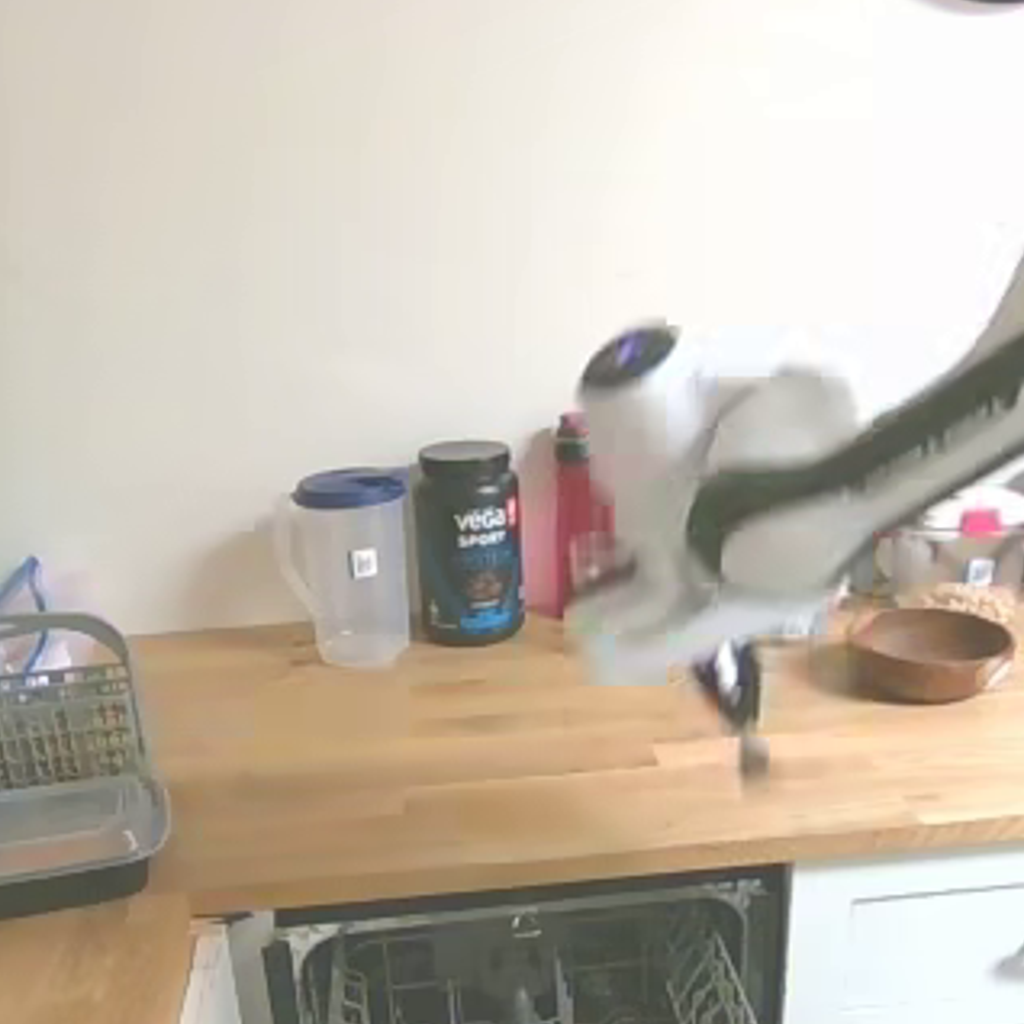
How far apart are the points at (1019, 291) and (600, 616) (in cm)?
35.8
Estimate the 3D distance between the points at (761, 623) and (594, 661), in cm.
12.8
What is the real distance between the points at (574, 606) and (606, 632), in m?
0.030
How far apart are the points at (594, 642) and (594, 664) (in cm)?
2.1
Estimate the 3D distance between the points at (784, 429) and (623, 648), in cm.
23.7
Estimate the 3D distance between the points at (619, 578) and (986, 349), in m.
0.318
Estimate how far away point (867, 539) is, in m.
0.725
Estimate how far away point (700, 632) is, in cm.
94.8
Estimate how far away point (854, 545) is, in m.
0.730
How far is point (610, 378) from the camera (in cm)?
80.6
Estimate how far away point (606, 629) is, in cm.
93.0
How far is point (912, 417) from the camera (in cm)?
67.8
